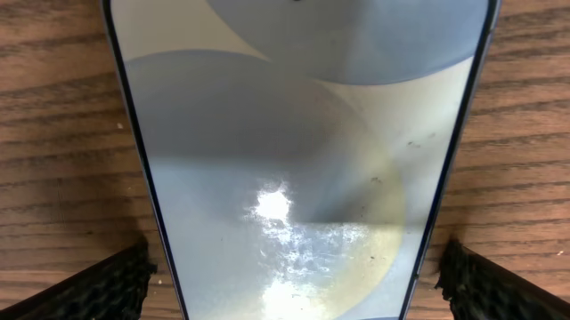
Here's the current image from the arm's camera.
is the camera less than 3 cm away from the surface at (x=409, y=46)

no

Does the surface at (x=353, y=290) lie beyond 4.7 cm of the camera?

yes

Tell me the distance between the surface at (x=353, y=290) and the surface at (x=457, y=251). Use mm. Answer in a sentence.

The surface at (x=353, y=290) and the surface at (x=457, y=251) sit about 35 mm from each other.

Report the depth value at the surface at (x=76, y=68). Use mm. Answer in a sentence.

The surface at (x=76, y=68) has a depth from the camera of 68 mm.

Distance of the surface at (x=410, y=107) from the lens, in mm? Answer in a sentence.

The surface at (x=410, y=107) is at a depth of 67 mm.

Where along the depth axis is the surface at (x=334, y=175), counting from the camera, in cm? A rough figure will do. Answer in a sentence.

The depth of the surface at (x=334, y=175) is 8 cm.

